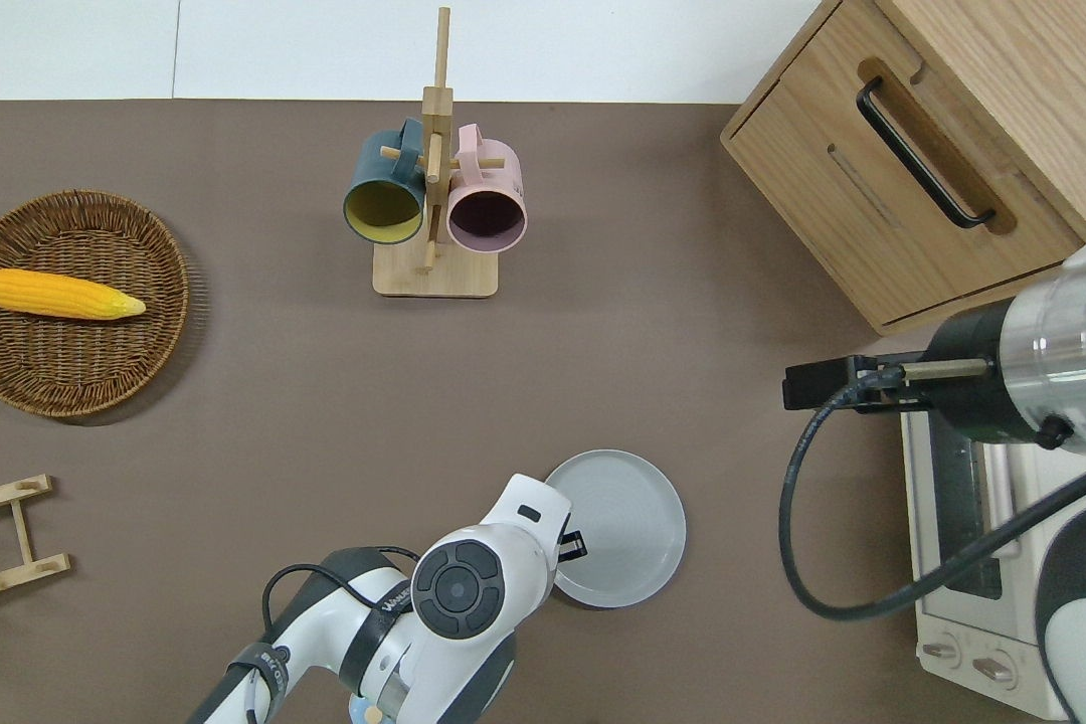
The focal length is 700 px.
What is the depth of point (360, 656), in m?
0.549
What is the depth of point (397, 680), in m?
0.535
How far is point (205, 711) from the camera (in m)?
0.461
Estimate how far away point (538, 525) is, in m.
0.641
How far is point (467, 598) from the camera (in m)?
0.502
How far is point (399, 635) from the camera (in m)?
0.549
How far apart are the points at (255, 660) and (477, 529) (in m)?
0.186
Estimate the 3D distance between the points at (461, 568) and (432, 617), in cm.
4.0
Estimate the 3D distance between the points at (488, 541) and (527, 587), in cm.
5.2
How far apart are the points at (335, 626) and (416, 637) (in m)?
0.078
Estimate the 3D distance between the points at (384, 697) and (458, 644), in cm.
9.2
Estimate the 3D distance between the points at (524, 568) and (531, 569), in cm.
2.1
